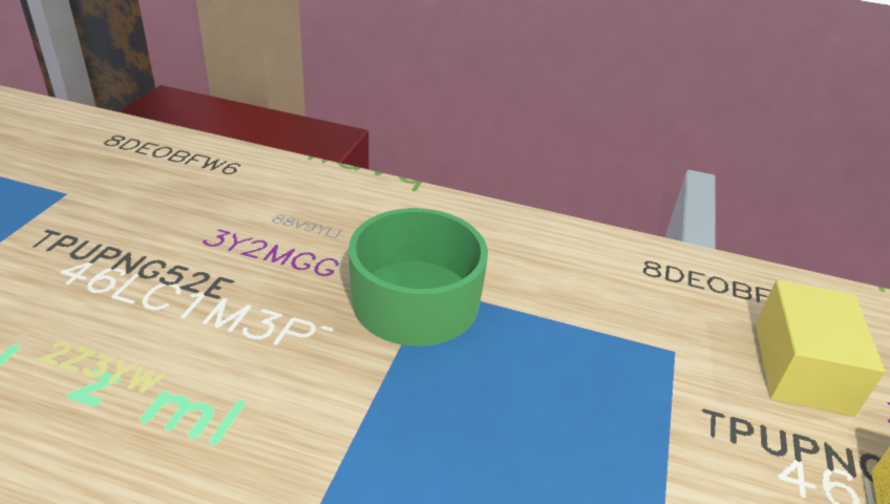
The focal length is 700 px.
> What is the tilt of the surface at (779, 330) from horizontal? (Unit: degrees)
90°
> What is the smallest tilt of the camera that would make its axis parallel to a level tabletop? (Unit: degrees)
38°
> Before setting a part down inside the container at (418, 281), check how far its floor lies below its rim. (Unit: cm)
3 centimetres
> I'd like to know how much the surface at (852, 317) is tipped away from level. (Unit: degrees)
0°
